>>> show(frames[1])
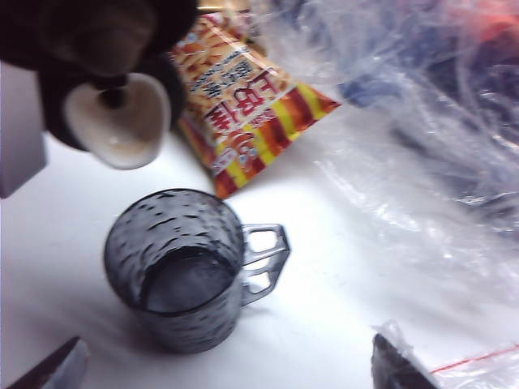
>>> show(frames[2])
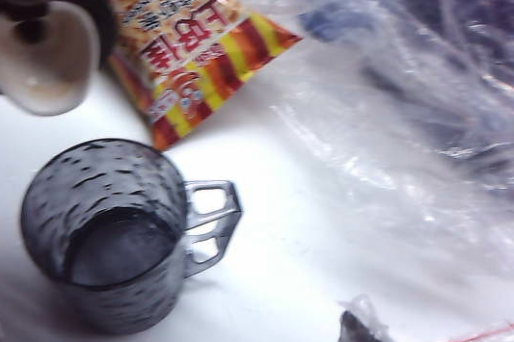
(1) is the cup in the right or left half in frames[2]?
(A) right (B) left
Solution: (B)
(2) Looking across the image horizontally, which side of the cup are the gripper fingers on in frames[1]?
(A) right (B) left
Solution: (A)
